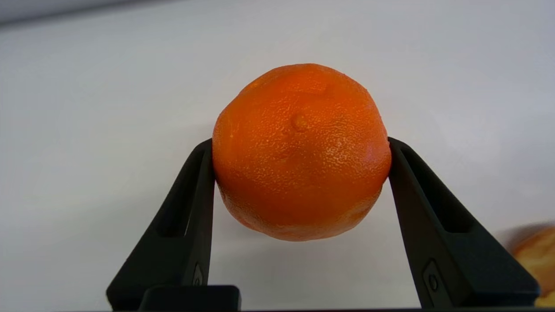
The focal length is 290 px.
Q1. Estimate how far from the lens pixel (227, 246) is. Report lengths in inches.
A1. 7 inches

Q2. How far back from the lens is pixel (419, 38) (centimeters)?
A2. 19 centimeters

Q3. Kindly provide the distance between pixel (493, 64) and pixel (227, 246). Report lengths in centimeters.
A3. 21 centimeters

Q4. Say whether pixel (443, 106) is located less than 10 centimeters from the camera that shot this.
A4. nope

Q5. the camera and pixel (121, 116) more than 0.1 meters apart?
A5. yep

